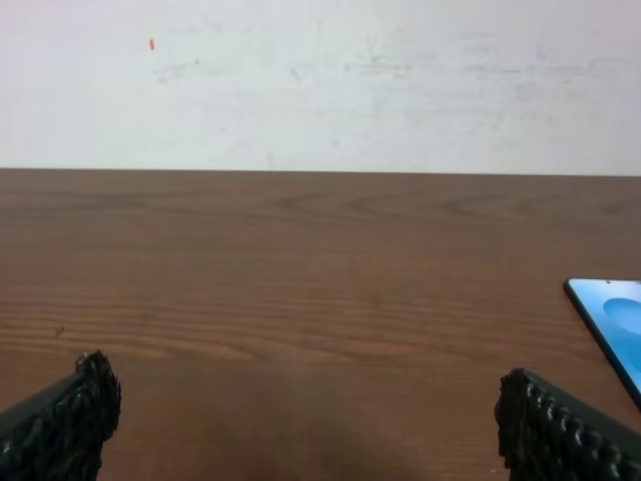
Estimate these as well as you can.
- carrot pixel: Carrot not visible.
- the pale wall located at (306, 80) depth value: 55.0 centimeters.
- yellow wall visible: 0.
